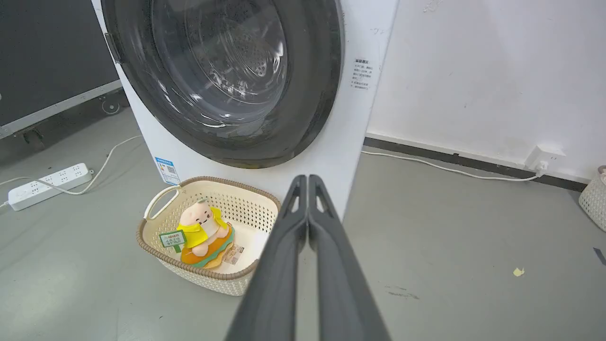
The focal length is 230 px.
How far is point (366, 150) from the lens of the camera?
41.19 inches

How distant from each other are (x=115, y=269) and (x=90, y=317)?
4.50 inches

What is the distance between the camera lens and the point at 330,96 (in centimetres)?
37.0

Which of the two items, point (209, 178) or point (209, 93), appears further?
point (209, 178)

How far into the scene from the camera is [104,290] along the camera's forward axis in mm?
544

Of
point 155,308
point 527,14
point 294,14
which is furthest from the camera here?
point 527,14

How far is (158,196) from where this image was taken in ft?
1.819

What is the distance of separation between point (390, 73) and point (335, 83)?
61.6 centimetres

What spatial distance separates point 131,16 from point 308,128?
0.415 metres

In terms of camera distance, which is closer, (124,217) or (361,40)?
(361,40)

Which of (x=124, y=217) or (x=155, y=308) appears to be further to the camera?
(x=124, y=217)

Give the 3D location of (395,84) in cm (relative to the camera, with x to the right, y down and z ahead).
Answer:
(35.6, -31.4, 87.5)

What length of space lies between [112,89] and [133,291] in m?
1.074

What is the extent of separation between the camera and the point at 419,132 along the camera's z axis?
95.3 centimetres

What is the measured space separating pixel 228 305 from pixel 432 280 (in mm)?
516

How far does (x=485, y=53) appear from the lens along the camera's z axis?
72.6cm

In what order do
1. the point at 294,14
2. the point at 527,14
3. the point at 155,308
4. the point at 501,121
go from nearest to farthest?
the point at 294,14 < the point at 155,308 < the point at 527,14 < the point at 501,121

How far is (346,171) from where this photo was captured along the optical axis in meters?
0.506

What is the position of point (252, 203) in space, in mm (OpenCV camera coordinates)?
(-132, 99, 637)

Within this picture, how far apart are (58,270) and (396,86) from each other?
1188 millimetres

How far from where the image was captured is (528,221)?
2.472 feet

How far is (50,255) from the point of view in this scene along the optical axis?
606 millimetres

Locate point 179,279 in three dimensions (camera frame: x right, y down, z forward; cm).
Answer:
(-30.3, 27.9, 57.4)
